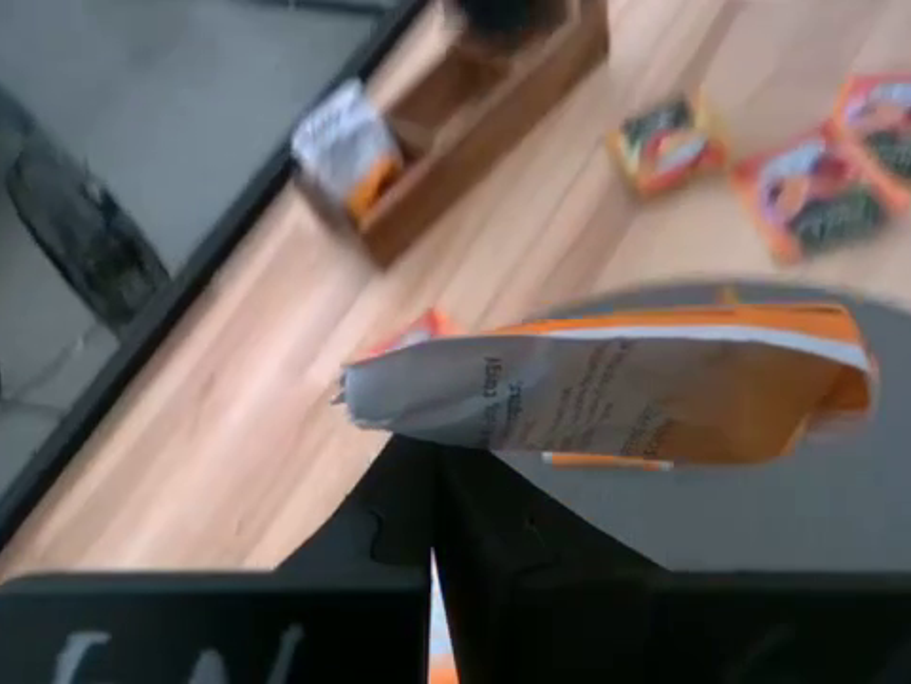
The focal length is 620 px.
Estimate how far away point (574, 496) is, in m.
0.321
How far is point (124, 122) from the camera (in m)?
2.420
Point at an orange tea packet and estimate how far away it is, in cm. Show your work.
Pixel: (667, 143)
Edges: (622, 166), (713, 125)
Size in pixels = sqrt((713 - 622)^2 + (166 - 125)^2) = 100 px
Physical size ≈ 6.2 cm
Depth = focal length * physical size / size in pixels = 620 * 6.2 / 100 = 38.4 cm
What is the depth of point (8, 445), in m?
1.730
